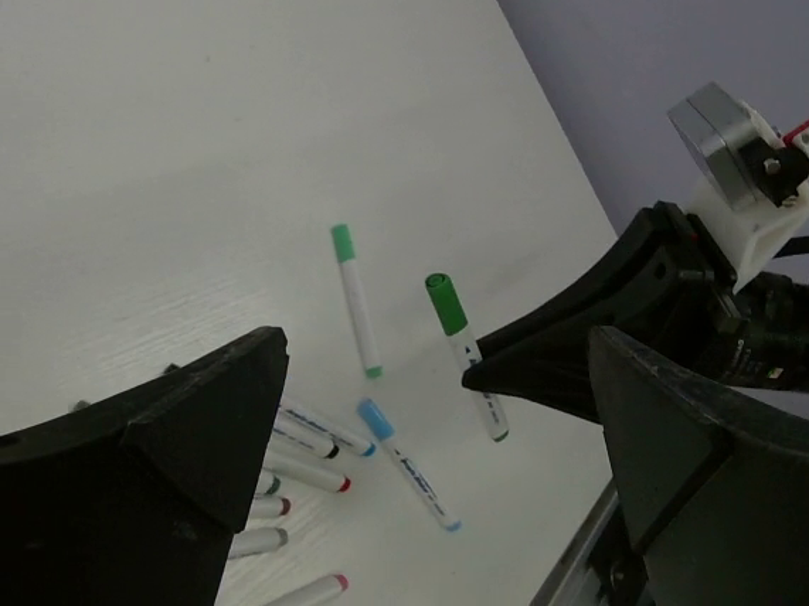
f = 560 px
<question>How far is the blue cap at (370, 414) displaced sideways from the gripper fingers?
1. 2 in left
2. 2 in right</question>
<answer>1. 2 in left</answer>
<question>How far to go forward till I'm level with the green cap at (439, 283)?
1. 3 in
2. 2 in</question>
<answer>1. 3 in</answer>
<question>Along the gripper's forward direction, how far do the fingertips have left to the blue cap at (370, 414)?
1. 7 in
2. 2 in
3. 4 in
4. 1 in</question>
<answer>3. 4 in</answer>
